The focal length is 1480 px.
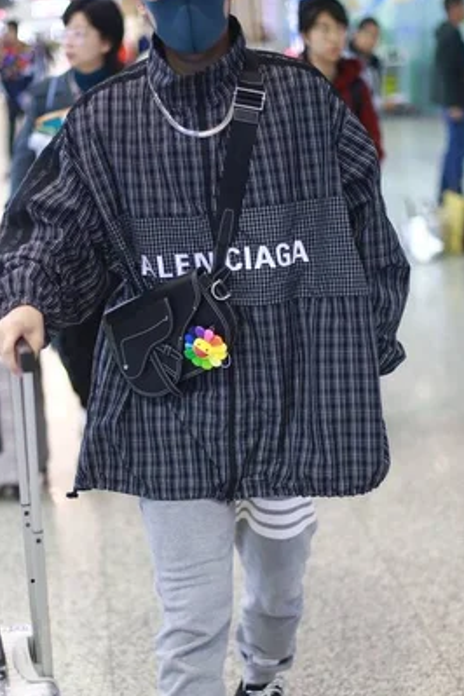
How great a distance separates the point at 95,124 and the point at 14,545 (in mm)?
2290

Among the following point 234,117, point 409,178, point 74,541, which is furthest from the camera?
point 409,178

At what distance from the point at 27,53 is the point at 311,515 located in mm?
17635

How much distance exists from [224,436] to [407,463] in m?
2.73

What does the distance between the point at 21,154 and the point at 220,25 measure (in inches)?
96.8

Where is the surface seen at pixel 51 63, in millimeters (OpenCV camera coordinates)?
(-5929, -9331, 48618)

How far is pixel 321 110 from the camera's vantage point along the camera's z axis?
94.9 inches

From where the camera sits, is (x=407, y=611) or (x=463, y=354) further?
(x=463, y=354)

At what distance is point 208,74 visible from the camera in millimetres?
2356

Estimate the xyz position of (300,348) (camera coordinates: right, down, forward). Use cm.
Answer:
(11, 0, 244)

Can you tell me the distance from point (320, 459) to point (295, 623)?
478mm

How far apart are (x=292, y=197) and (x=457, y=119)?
27.3 feet

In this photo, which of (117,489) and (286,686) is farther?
(286,686)

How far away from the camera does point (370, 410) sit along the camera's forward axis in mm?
2456

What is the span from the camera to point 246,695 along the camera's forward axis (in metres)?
2.92

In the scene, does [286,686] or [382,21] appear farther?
[382,21]

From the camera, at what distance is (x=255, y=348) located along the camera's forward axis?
7.86 ft

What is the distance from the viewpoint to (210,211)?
2374 millimetres

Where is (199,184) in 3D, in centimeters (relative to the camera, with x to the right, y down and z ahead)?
(-5, -26, 237)

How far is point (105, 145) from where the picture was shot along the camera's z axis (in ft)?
7.88

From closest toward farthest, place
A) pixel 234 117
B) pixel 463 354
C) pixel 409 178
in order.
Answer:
pixel 234 117 < pixel 463 354 < pixel 409 178

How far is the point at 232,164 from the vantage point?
235 centimetres

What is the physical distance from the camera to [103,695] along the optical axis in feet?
10.8
